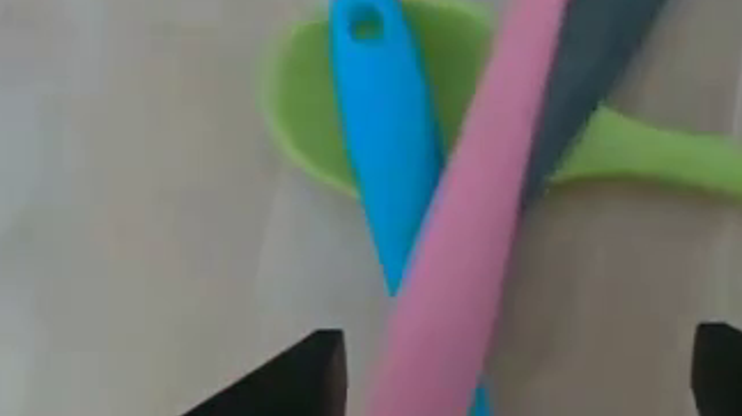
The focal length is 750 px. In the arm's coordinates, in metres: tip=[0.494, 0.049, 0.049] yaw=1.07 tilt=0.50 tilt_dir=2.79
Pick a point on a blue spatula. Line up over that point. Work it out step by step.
Blue spatula: at (389, 134)
Where the gripper would land: (512, 345)
Error right in the image ~ -0.022 m
Error up in the image ~ 0.039 m
Image right, in the arm's axes = (cos(yaw), sin(yaw)) = (cos(1.07), sin(1.07)) = (0.480, 0.877)
Image up, in the arm's axes = (-sin(yaw), cos(yaw)) = (-0.877, 0.480)
Move = error right * image right + error up * image up = -0.022 * (0.480, 0.877) + 0.039 * (-0.877, 0.480) = (-0.045, -0.001) m
Goal = tip + move = (0.494, 0.049) + (-0.045, -0.001) = (0.449, 0.048) m
Length of the move = sqrt((-0.045)**2 + (-0.001)**2) = 0.045 m
Lined up before moving (within 0.02 m)? 0.045 >= 0.02, so no
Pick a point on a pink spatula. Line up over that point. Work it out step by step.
Pink spatula: at (474, 191)
Where the gripper would land: (512, 345)
Error right in the image ~ -0.005 m
Error up in the image ~ 0.027 m
Image right, in the arm's axes = (cos(yaw), sin(yaw)) = (cos(1.07), sin(1.07)) = (0.480, 0.877)
Image up, in the arm's axes = (-sin(yaw), cos(yaw)) = (-0.877, 0.480)
Move = error right * image right + error up * image up = -0.005 * (0.480, 0.877) + 0.027 * (-0.877, 0.480) = (-0.026, 0.009) m
Goal = tip + move = (0.494, 0.049) + (-0.026, 0.009) = (0.468, 0.058) m
Length of the move = sqrt((-0.026)**2 + 0.009**2) = 0.028 m
Lined up before moving (within 0.02 m)? 0.028 >= 0.02, so no
